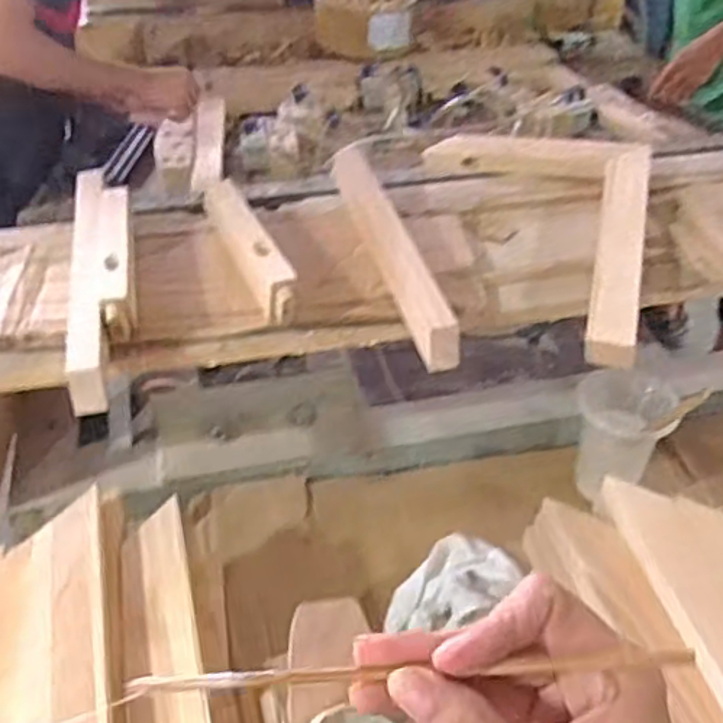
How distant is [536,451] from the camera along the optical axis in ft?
3.449

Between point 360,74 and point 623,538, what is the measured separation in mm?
1140

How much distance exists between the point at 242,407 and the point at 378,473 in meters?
0.184

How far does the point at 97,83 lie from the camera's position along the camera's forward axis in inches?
48.85

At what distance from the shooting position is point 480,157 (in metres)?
1.115

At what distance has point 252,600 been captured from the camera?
2.840ft

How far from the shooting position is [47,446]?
0.991 meters

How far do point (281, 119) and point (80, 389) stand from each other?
0.845 m

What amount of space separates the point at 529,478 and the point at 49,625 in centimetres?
58.5

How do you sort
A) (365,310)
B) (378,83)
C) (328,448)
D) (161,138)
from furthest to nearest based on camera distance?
1. (378,83)
2. (161,138)
3. (328,448)
4. (365,310)

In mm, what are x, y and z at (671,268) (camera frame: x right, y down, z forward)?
(356, -106, 948)

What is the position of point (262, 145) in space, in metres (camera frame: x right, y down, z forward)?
(-0.166, -0.363, 1.398)

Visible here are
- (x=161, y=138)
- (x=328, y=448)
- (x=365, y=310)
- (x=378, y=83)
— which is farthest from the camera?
(x=378, y=83)

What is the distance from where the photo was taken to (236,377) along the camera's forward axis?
1.010m

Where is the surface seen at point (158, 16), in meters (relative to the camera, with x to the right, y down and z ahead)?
(-0.421, -0.716, 1.727)

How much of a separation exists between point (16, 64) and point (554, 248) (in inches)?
30.65

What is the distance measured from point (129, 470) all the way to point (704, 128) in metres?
1.193

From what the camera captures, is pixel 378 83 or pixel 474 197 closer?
pixel 474 197

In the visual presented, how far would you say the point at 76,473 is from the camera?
0.977 m

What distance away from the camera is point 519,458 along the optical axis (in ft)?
3.437

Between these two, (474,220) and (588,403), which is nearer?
(588,403)

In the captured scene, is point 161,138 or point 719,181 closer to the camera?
point 719,181

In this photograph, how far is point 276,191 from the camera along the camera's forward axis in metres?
1.250
